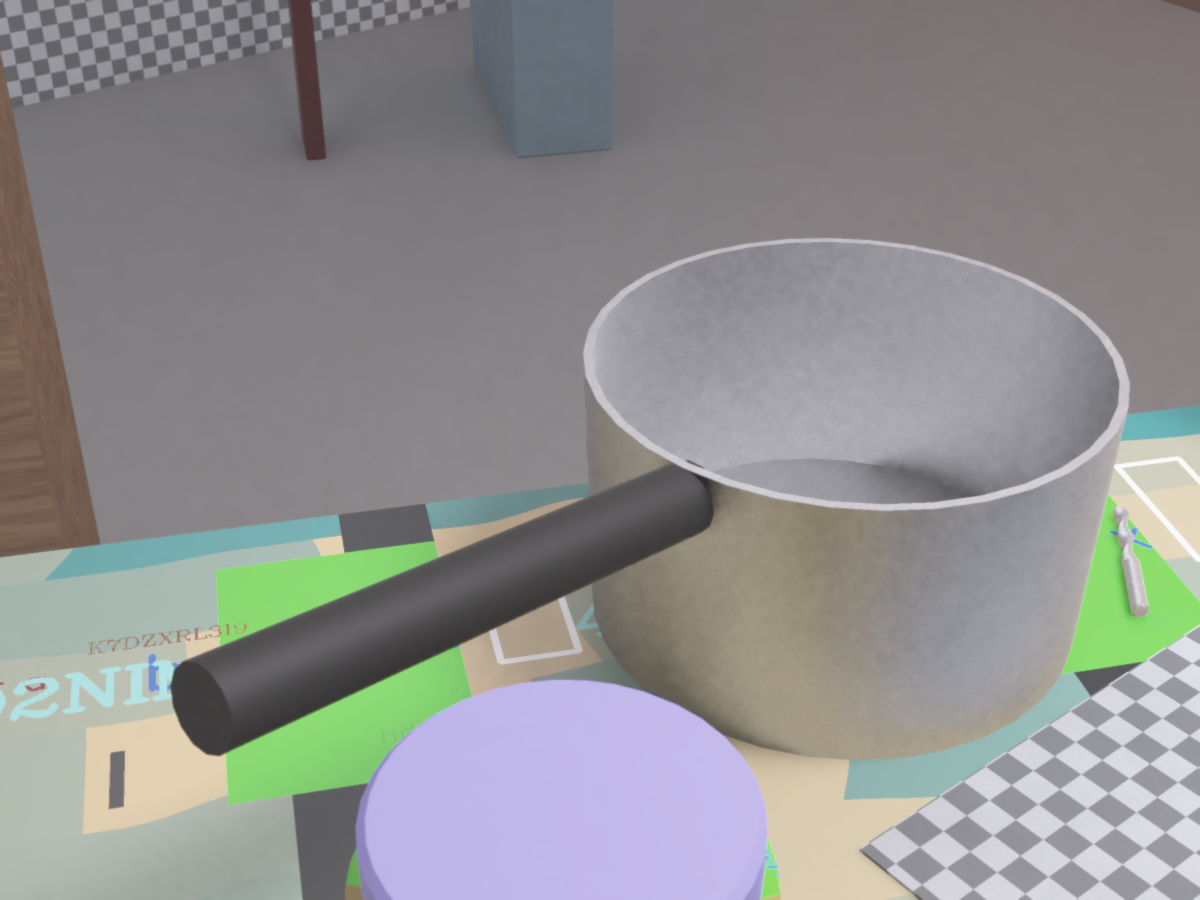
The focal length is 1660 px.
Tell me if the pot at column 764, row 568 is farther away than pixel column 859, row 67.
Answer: no
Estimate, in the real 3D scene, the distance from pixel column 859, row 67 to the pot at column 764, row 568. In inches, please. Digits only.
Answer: 115
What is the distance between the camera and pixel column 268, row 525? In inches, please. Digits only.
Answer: 24
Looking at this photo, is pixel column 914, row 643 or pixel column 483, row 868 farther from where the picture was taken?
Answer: pixel column 914, row 643
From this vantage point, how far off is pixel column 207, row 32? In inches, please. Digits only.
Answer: 128
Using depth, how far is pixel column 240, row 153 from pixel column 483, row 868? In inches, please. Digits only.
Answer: 107
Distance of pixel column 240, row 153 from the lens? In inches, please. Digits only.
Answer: 114
